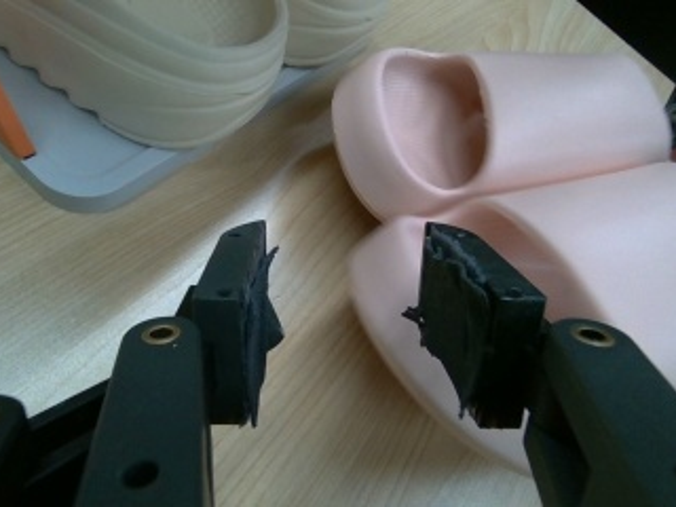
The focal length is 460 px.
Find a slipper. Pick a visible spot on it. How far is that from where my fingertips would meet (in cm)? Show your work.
Where the fingertips would meet: at (341, 279), depth ≈ 11.2 cm
Slipper: at (463, 125), depth ≈ 21.5 cm
Ahead = object depth − fingertip depth = 21.5 − 11.2 = 10.3 cm
Right of the fingertips ≈ 6.7 cm
Down from the fingertips ≈ -6.6 cm
Distance = √(ahead² + right² + down²) = √(10.3² + 6.7² + (-6.6)²) = 13.9 cm
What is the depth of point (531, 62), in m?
0.208
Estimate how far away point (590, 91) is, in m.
0.199
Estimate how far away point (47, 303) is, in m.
0.165
